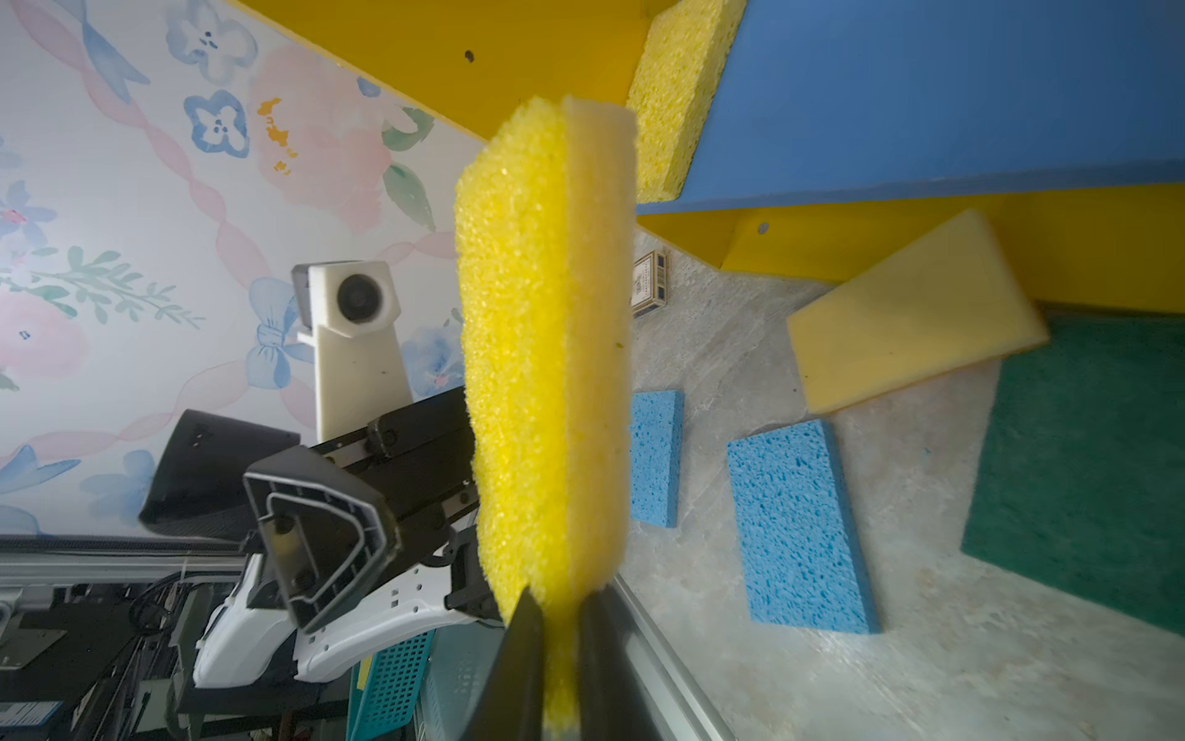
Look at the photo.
Considering only the image's vertical axis, the way the blue board at (903, 99) lies from the smooth yellow sponge at (935, 310) is up.
The way the small printed box at (648, 297) must go, vertically in the frame, to land at the blue board at (903, 99) is up.
Horizontal move in the image needed to bring the blue board at (903, 99) to the small printed box at (648, 297): left.
To place the smooth yellow sponge at (935, 310) at the pale yellow sponge at (545, 191), the robot would have to move it horizontally to the left in the image.
Pushing the smooth yellow sponge at (935, 310) to the pale yellow sponge at (545, 191) moves it, in depth from the camera, closer
toward the small printed box at (648, 297), the camera-relative depth direction for the pale yellow sponge at (545, 191): farther
Distance to the camera of the smooth yellow sponge at (935, 310), compared with the blue board at (903, 99): farther.
